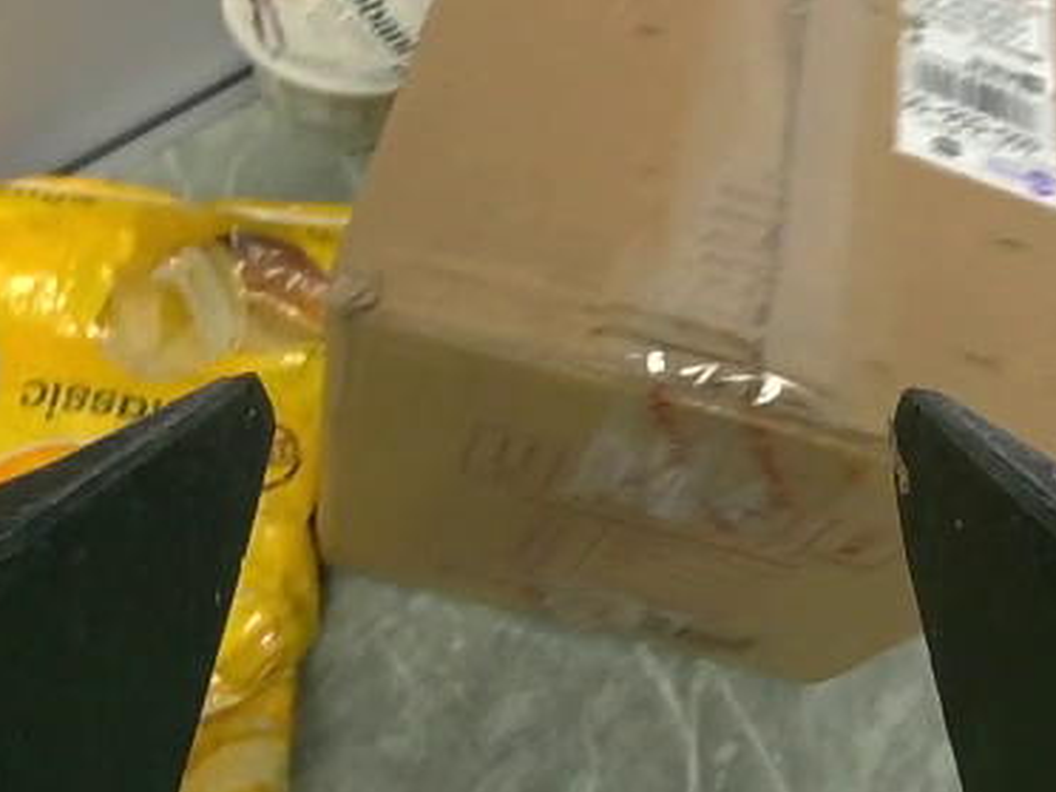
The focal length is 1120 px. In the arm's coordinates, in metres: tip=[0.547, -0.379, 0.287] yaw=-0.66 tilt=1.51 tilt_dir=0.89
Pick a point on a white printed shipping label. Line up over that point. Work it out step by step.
White printed shipping label: pixel (980, 114)
Going straight down, the gripper lands at: (412, 787)
Gap right in the image ≈ 0.120 m
Gap up in the image ≈ 0.139 m
Image right, in the arm's axes = (cos(yaw), sin(yaw)) = (cos(-0.66), sin(-0.66)) = (0.790, -0.613)
Image up, in the arm's axes = (-sin(yaw), cos(yaw)) = (0.613, 0.790)
Move = gap right × image right + gap up × image up = 0.120 × (0.790, -0.613) + 0.139 × (0.613, 0.790) = (0.180, 0.036) m
New position = tip + move = (0.547, -0.379) + (0.180, 0.036) = (0.727, -0.343) m
Length of the move = √(0.180² + 0.036²) = 0.184 m
Lined up before the move (within 0.02 m)? 0.184 ≥ 0.02, so no
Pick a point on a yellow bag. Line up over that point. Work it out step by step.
Yellow bag: pixel (52, 310)
Going straight down, the gripper lands at: (412, 787)
Gap right in the image ≈ -0.141 m
Gap up in the image ≈ 0.134 m
Image right, in the arm's axes = (cos(yaw), sin(yaw)) = (cos(-0.66), sin(-0.66)) = (0.790, -0.613)
Image up, in the arm's axes = (-sin(yaw), cos(yaw)) = (0.613, 0.790)
Move = gap right × image right + gap up × image up = -0.141 × (0.790, -0.613) + 0.134 × (0.613, 0.790) = (-0.029, 0.192) m
New position = tip + move = (0.547, -0.379) + (-0.029, 0.192) = (0.518, -0.187) m
Length of the move = √((-0.029)² + 0.192²) = 0.194 m
Lined up before the move (within 0.02 m)? 0.194 ≥ 0.02, so no
